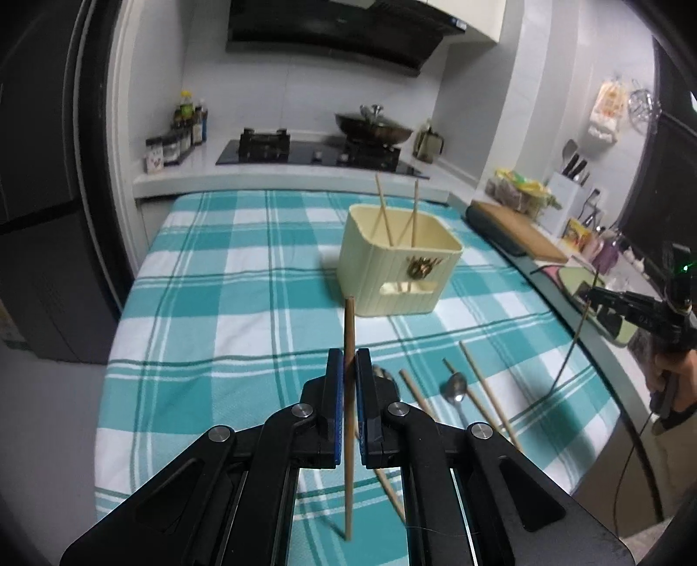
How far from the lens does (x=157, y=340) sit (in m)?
0.29

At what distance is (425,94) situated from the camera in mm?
1098

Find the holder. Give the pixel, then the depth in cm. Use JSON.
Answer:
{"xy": [399, 265], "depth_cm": 34.9}

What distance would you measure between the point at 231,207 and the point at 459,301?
21.91 inches

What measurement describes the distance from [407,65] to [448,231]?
106.4 centimetres

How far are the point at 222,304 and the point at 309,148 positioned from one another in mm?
850

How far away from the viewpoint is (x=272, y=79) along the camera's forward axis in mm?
894

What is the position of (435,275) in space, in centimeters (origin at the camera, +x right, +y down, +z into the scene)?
(13.1, -1.9, 38.0)

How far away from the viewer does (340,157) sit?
0.83 m

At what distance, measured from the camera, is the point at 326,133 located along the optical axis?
3.773ft

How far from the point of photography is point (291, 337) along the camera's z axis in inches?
13.78

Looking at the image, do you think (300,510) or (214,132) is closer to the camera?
(300,510)

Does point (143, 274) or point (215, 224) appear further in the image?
point (215, 224)

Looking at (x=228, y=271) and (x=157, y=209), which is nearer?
(x=228, y=271)

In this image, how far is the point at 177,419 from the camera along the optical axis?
0.23m

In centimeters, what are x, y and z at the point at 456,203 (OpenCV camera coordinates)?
(38.1, -29.2, 84.3)

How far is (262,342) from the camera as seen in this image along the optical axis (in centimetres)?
33.3

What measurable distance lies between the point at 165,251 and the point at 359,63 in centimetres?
117.6
